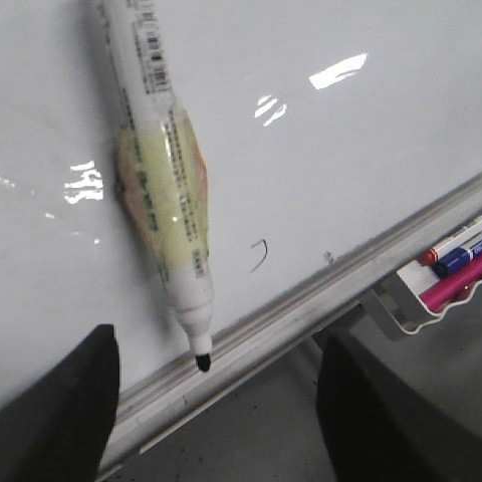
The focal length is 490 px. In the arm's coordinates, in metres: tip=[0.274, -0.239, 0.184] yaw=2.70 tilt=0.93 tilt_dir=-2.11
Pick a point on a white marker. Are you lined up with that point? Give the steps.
White marker: pixel (161, 166)
Going straight down, the gripper lands at: (183, 430)
Gap right in the picture ≈ -0.018 m
Gap up in the picture ≈ 0.062 m
Picture right, in the arm's axes = (cos(yaw), sin(yaw)) = (cos(2.70), sin(2.70)) = (-0.904, 0.427)
Picture up, in the arm's axes = (-sin(yaw), cos(yaw)) = (-0.427, -0.904)
Move = gap right * picture right + gap up * picture up = -0.018 * (-0.904, 0.427) + 0.062 * (-0.427, -0.904) = (-0.010, -0.064) m
Target = tip + move = (0.274, -0.239) + (-0.010, -0.064) = (0.264, -0.303) m
Distance to move = sqrt((-0.010)^2 + (-0.064)^2) = 0.065 m
Lined up (within 0.02 m)? 0.065 >= 0.02, so no
